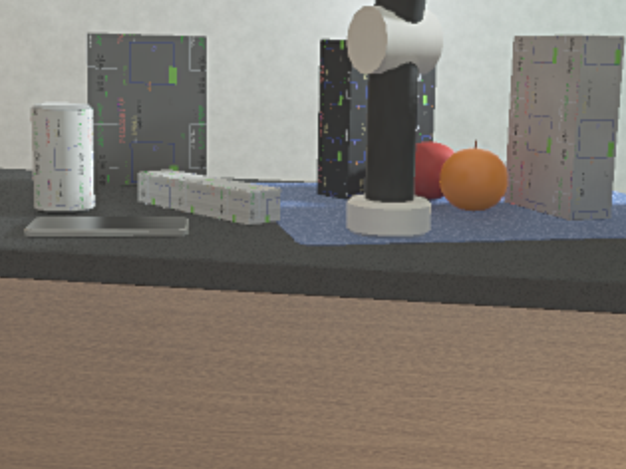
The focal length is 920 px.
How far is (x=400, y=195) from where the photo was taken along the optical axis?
944 millimetres

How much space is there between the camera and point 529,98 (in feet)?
3.711

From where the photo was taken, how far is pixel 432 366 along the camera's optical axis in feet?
9.357

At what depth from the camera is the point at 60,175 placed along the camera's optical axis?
102.8 cm

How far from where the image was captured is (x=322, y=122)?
1204 millimetres

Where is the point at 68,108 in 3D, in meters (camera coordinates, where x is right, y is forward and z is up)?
(-0.269, 1.018, 0.139)

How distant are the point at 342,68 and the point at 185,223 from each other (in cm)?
33.5

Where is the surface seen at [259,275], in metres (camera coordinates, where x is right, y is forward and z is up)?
(-0.048, 0.825, -0.036)

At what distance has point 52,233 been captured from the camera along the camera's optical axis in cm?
91.0

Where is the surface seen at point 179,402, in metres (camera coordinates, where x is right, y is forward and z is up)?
(-0.364, 2.525, -0.459)

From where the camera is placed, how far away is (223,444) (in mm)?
2259

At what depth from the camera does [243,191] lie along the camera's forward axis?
3.253 ft

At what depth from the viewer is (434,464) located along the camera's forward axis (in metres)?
2.164
